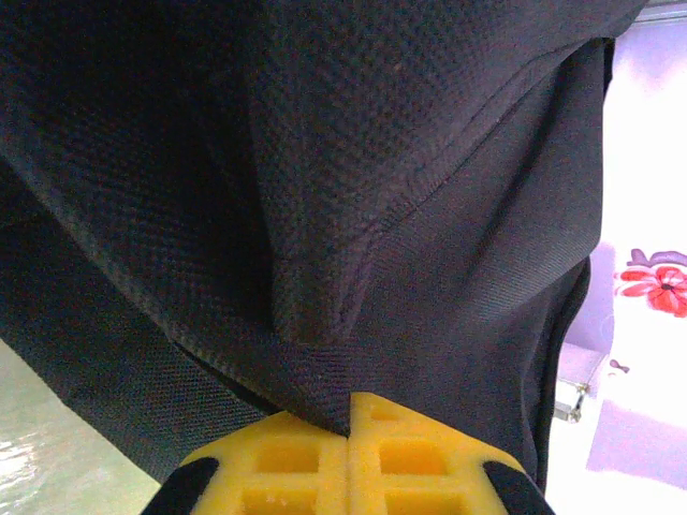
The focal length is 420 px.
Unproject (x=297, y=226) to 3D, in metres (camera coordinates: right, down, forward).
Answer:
(-0.007, -0.005, 0.068)

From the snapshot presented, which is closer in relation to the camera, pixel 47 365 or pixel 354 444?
pixel 354 444

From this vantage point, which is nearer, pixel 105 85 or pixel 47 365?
pixel 105 85

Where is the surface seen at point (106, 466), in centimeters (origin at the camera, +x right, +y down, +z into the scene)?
(-7.3, 6.4, 12.8)

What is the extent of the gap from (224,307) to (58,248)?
0.152 feet

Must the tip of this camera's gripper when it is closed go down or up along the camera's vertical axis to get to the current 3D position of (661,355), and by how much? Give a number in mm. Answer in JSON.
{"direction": "down", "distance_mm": 103}

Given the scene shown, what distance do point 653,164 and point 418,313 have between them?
0.59 m

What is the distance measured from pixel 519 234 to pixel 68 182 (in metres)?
0.17

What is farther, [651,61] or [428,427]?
[651,61]

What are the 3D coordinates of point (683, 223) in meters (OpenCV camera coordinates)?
(0.447, -0.044, 0.549)

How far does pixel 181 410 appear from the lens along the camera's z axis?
0.325ft

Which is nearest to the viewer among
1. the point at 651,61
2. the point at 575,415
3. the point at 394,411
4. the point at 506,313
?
the point at 394,411

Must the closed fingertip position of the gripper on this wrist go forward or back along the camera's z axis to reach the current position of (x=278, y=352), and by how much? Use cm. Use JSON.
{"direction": "back", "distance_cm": 2.2}

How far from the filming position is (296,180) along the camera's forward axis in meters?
0.06

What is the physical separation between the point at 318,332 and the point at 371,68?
0.04 m

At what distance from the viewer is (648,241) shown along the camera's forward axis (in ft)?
1.87

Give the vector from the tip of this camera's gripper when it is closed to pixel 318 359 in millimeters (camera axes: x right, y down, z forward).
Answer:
(-6, -11, -17)

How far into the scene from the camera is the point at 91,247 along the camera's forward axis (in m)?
0.06

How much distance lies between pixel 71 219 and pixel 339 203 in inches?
1.55

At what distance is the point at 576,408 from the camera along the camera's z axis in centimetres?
41.9

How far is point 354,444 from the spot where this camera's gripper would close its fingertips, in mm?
27

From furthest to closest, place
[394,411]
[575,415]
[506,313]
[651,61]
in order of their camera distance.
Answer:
[651,61] > [575,415] > [506,313] > [394,411]

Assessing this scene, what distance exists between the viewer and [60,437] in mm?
116

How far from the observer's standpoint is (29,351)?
9.2cm

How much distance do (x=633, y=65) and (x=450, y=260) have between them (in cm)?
61.6

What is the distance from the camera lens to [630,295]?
0.58 meters

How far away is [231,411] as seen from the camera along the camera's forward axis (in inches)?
3.88
